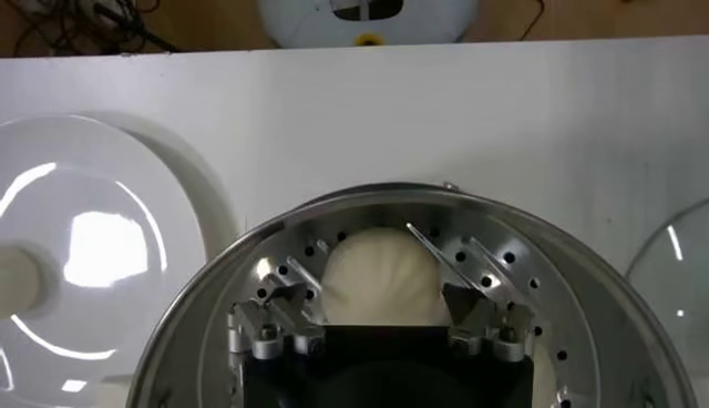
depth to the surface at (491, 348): 146 mm.
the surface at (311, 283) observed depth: 252 mm.
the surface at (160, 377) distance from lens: 208 mm.
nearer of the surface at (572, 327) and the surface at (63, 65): The surface at (572, 327).
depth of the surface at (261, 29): 1103 mm.
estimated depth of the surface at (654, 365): 184 mm.
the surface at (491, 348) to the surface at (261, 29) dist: 1179 mm.
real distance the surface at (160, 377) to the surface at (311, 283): 103 mm.
